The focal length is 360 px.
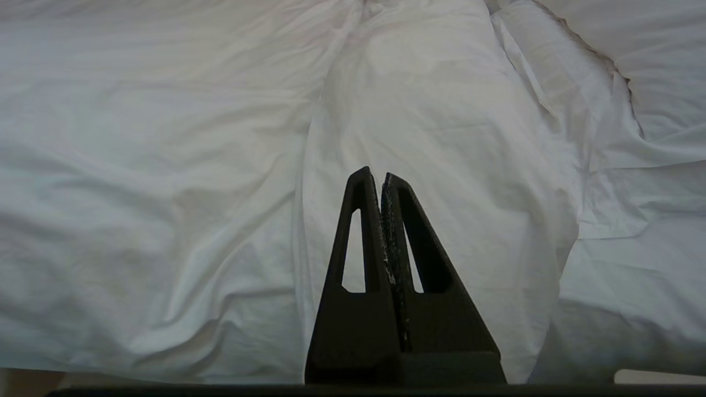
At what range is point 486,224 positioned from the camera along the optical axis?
36.8 centimetres

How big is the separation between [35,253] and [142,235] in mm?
127

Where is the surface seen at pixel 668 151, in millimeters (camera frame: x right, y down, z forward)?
(390, -59, 432)

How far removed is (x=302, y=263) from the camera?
37.3cm

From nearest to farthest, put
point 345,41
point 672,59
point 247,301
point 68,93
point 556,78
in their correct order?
point 247,301 < point 672,59 < point 68,93 < point 556,78 < point 345,41

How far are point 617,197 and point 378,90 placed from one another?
13.68 inches

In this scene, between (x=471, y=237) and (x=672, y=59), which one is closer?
(x=471, y=237)

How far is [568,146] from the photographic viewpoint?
1.748ft

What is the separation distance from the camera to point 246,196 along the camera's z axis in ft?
1.398

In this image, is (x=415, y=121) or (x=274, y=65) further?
(x=274, y=65)

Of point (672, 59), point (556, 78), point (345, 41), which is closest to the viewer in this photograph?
point (672, 59)

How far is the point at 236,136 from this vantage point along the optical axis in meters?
0.458

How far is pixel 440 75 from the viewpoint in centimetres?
49.7

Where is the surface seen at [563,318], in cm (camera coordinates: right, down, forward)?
(25.5, 14.4, 42.6)

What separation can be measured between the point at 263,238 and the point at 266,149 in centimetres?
12.7

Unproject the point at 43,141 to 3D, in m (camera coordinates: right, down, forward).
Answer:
(-0.410, -0.078, 0.470)

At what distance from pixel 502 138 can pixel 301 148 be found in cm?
24.5

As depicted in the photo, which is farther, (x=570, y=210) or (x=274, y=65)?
(x=274, y=65)

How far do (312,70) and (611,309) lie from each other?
22.50 inches

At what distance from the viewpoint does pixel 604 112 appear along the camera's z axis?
51.2 centimetres

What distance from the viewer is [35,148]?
0.462 m

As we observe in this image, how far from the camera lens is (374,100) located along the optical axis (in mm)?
443

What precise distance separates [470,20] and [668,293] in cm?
58.2
